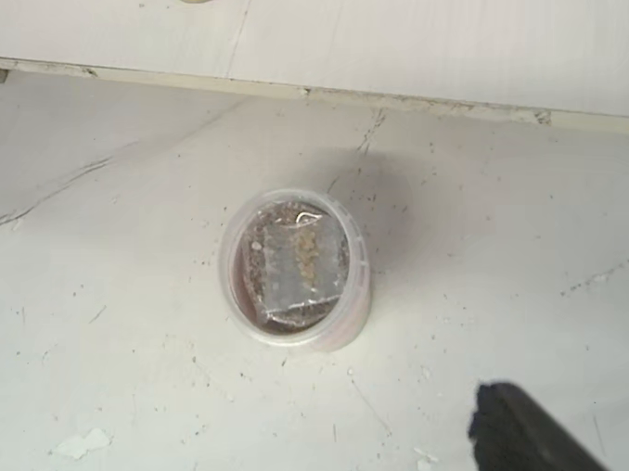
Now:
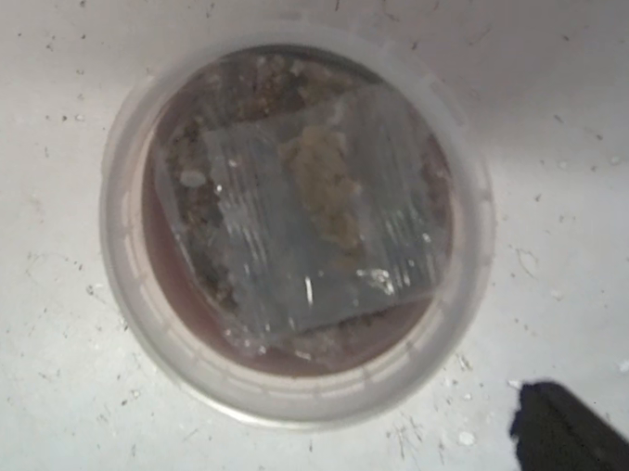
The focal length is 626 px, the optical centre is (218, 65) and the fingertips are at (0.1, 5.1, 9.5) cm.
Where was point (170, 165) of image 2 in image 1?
[249, 239]
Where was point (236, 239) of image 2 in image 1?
[268, 272]
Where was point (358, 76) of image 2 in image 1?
[324, 213]
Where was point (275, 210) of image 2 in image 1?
[285, 260]
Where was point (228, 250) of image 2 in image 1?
[264, 276]
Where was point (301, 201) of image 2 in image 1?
[295, 257]
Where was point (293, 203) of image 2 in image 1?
[292, 257]
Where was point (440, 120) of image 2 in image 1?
[350, 234]
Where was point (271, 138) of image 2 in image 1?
[288, 232]
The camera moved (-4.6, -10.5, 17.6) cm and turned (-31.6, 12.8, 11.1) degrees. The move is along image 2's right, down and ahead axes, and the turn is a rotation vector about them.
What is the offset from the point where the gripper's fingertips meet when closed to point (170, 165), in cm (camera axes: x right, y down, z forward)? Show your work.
In image 1: (249, 239)
Lens distortion: small, but non-square pixels can throw off triangulation
Depth by eye ≈ 11.6 cm
Right of the camera ≈ -0.9 cm
Down from the camera ≈ 1.7 cm
From the fingertips = (right, down, depth) − fingertips = (-0.9, 1.7, 11.6) − (0.1, 5.1, 9.5) = (-1.0, -3.4, 2.1) cm
Between the fingers? no
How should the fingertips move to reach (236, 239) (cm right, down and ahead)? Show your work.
In image 1: (268, 272)
Lens distortion: small
With the camera's turn undone = (268, 272) rotated by (31.6, -12.8, -11.1) degrees = (129, -82)
Shift in y = -82 − 239 = -321 px
Pixels from centre = -82 − 65 = -147 px
Depth = (focal length × move down − pixels from centre × move ahead) / shift = (626 × (-10.5) − (-147) × 17.6) / (-321) = (-6573 − (-2587.2)) / (-321) = -3985.8 / (-321) = 12.4 cm
Right of the camera ≈ 0.4 cm
Down from the camera ≈ 3.2 cm
From the fingertips = (right, down, depth) − fingertips = (0.4, 3.2, 12.4) − (0.1, 5.1, 9.5) = (0.3, -1.9, 2.9) cm
Between the fingers? no
